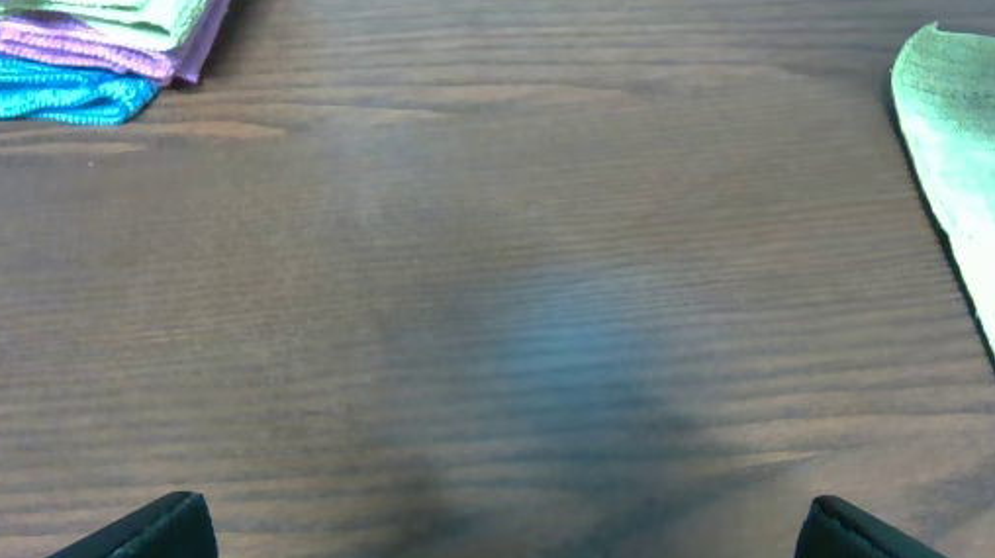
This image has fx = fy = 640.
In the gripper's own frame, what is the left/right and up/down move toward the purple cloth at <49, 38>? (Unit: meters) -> left 0.184m, then up 0.057m
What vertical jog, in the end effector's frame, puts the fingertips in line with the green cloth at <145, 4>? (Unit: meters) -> up 0.069m
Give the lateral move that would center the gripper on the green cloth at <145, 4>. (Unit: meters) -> left 0.145m
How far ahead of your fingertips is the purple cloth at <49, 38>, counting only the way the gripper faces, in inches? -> ~8.2in
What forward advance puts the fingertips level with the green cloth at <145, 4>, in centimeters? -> ~21.5cm
